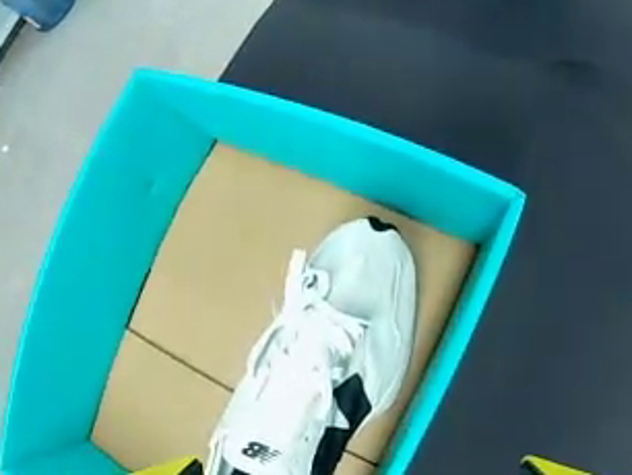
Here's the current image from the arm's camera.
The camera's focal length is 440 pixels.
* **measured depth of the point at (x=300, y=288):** 27.9 cm
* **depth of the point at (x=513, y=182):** 36.5 cm
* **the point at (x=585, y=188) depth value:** 34.8 cm
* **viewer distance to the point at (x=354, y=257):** 31.6 cm
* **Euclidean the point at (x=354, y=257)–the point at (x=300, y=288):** 5.5 cm
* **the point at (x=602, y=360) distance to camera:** 31.2 cm
